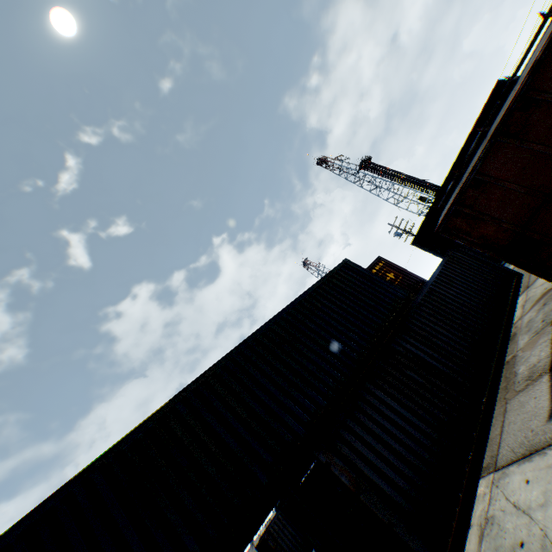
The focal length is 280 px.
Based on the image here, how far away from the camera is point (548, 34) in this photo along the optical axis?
17.2 feet

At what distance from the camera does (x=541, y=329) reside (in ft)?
24.4

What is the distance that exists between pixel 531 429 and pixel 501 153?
5916mm

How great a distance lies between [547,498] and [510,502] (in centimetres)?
84

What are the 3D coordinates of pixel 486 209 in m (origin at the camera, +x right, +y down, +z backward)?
(5.39, -1.71, -7.05)

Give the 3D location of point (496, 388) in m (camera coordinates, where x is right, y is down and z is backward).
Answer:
(6.14, 3.14, -7.69)

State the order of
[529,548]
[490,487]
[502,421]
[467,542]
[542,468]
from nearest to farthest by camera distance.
[529,548] < [542,468] < [467,542] < [490,487] < [502,421]

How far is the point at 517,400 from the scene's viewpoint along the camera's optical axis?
6355 mm

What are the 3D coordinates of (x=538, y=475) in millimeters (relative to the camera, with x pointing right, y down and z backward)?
(4237, 3222, -4453)

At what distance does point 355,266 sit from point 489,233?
4.57 m

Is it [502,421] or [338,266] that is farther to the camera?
[338,266]

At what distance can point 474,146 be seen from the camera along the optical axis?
25.2ft

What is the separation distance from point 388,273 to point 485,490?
36.4 feet

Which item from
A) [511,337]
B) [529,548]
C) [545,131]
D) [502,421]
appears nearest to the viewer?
[529,548]

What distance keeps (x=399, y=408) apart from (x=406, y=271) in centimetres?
1047

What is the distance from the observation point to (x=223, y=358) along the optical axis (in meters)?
7.28

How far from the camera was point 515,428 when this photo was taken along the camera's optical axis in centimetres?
580

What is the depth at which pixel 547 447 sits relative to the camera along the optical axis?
4.65 meters

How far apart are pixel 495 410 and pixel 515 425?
1.29 metres

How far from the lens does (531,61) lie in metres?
5.67

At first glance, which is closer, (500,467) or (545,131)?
(500,467)

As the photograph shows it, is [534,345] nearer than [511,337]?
Yes

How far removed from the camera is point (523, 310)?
953cm
